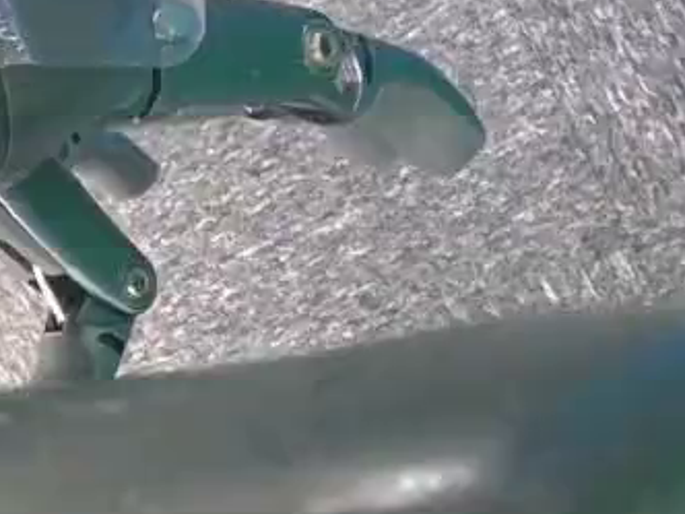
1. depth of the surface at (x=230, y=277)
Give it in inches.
24.6 inches.
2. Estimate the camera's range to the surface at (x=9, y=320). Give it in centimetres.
68.0 centimetres.
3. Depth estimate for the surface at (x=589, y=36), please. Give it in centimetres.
53.9 centimetres.
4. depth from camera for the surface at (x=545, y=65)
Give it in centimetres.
54.8 centimetres.
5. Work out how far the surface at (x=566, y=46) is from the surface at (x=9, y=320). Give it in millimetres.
452 millimetres.
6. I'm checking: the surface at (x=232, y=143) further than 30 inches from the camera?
No.
